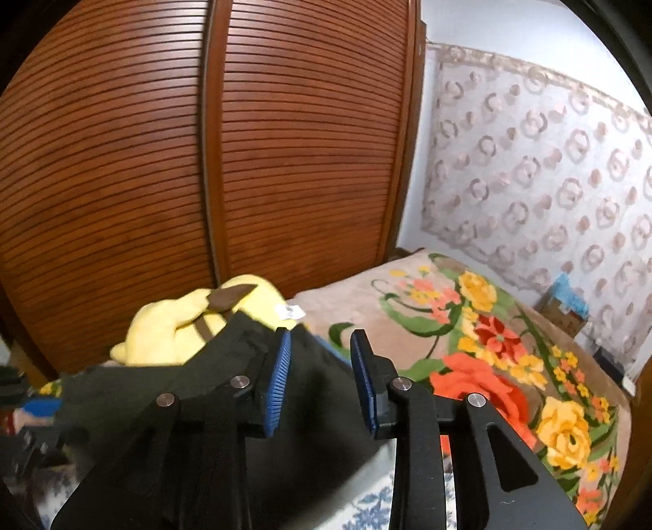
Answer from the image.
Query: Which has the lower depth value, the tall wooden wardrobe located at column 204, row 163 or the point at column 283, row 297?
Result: the tall wooden wardrobe located at column 204, row 163
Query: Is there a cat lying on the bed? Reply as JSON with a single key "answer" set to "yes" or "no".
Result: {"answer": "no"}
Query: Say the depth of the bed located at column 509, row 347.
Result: 26.1 inches
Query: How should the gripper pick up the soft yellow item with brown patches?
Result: Pinch a soft fold gently and lift slowly
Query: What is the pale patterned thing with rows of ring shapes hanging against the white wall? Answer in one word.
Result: Curtain
